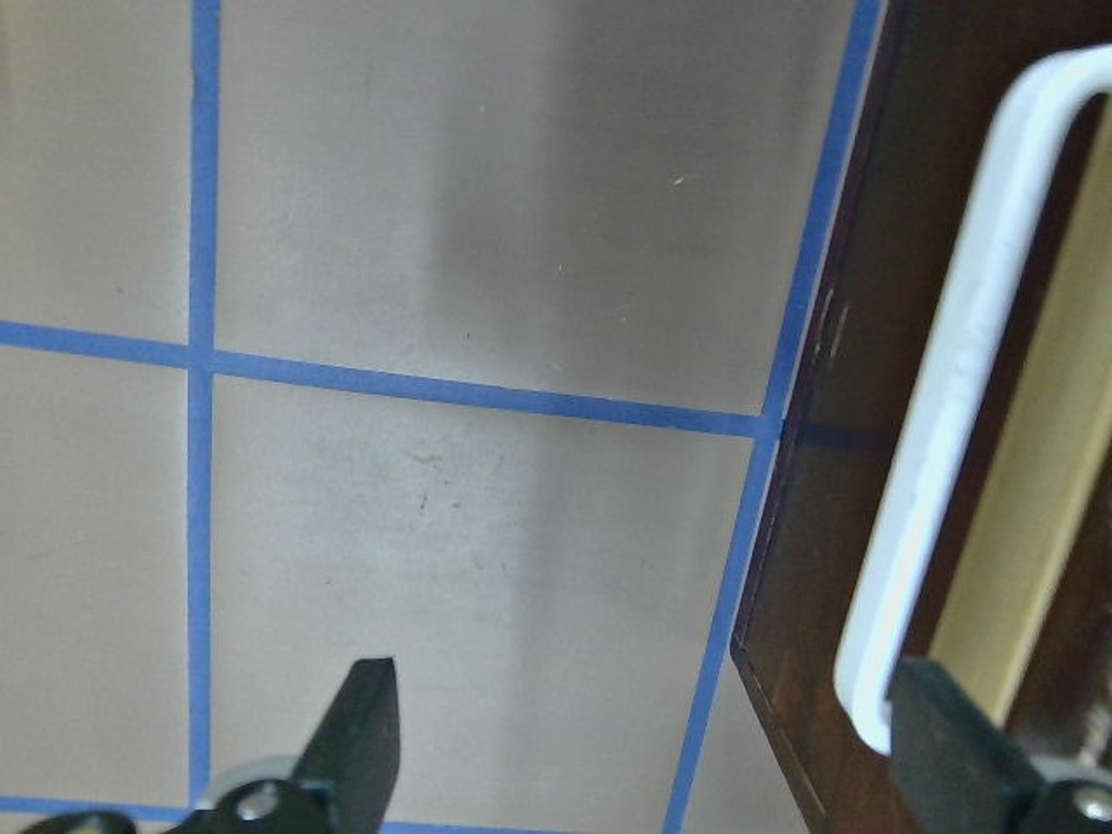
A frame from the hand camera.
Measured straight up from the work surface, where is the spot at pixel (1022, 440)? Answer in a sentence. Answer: It's 15.1 centimeters up.
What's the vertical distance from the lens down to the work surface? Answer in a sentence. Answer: It's 32.6 centimeters up.
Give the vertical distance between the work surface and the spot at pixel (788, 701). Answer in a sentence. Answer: Its height is 6.8 centimeters.
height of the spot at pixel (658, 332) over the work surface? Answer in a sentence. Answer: It's 0.0 centimeters up.
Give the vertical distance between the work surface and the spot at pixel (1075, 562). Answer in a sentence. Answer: It's 17.3 centimeters up.
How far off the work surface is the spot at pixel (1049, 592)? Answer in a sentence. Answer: It's 17.1 centimeters up.
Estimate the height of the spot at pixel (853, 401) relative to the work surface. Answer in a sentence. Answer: It's 5.2 centimeters up.
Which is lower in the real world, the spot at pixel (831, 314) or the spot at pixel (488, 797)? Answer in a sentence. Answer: The spot at pixel (488, 797) is lower.
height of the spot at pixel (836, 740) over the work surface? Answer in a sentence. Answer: It's 10.5 centimeters up.
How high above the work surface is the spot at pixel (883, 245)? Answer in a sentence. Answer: It's 4.5 centimeters up.
